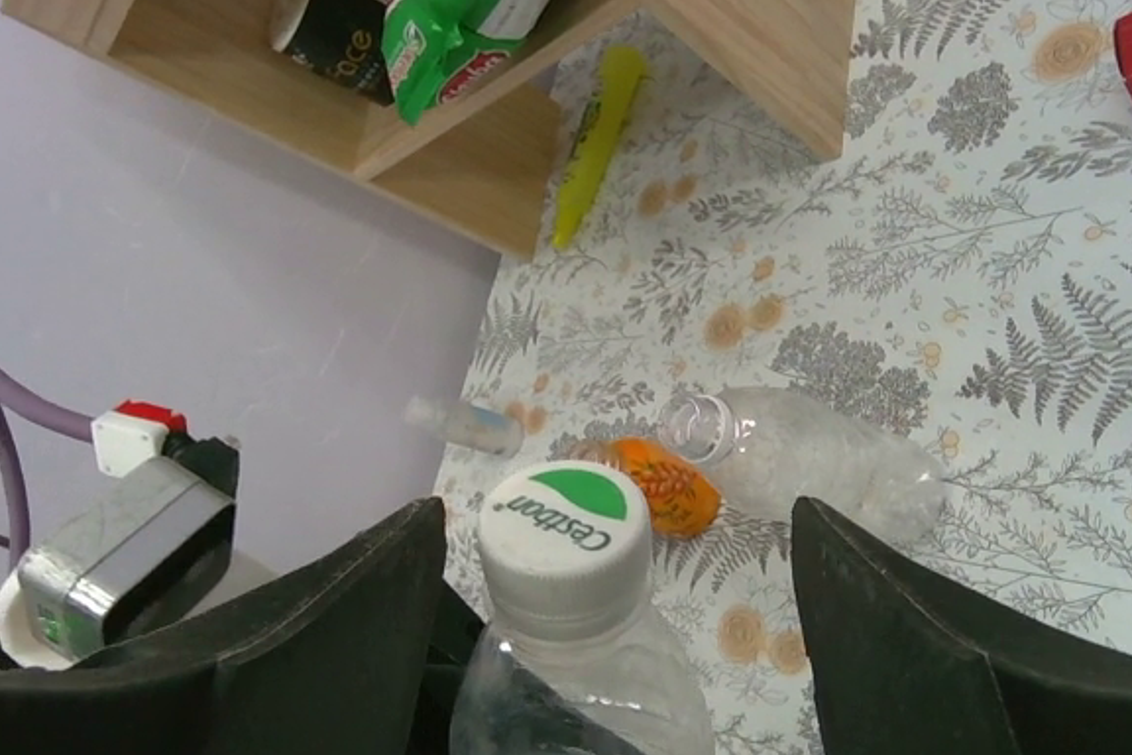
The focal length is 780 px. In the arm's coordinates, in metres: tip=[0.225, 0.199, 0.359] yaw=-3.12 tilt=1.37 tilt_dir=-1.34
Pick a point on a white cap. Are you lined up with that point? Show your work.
White cap: at (565, 525)
Where the gripper would land if lowered vertically: (616, 516)
Error right in the picture ≈ -0.007 m
Error up in the picture ≈ -0.002 m
Picture right, in the arm's axes = (cos(yaw), sin(yaw)) = (cos(-3.12), sin(-3.12)) = (-1.000, -0.022)
Picture up, in the arm's axes = (-sin(yaw), cos(yaw)) = (0.022, -1.000)
Move = error right × picture right + error up × picture up = -0.007 × (-1.000, -0.022) + (-0.002) × (0.022, -1.000) = (0.007, 0.002) m
New position = tip + move = (0.225, 0.199) + (0.007, 0.002) = (0.232, 0.201) m
Length of the move = √(0.007² + 0.002²) = 0.007 m
Lined up (within 0.02 m)? 0.007 < 0.02, so yes
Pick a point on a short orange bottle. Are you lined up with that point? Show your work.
Short orange bottle: at (682, 498)
Where the gripper would land if lowered vertically: (616, 516)
Error right in the picture ≈ -0.244 m, after correcting for the viewing angle (in raw pixels, the point is right of the landing spot)
Error up in the picture ≈ 0.124 m
Picture right, in the arm's axes = (cos(yaw), sin(yaw)) = (cos(-3.12), sin(-3.12)) = (-1.000, -0.022)
Picture up, in the arm's axes = (-sin(yaw), cos(yaw)) = (0.022, -1.000)
Move = error right × picture right + error up × picture up = -0.244 × (-1.000, -0.022) + 0.124 × (0.022, -1.000) = (0.247, -0.119) m
New position = tip + move = (0.225, 0.199) + (0.247, -0.119) = (0.472, 0.080) m
Length of the move = √(0.247² + (-0.119)²) = 0.274 m
Lined up (within 0.02 m)? 0.274 ≥ 0.02, so no
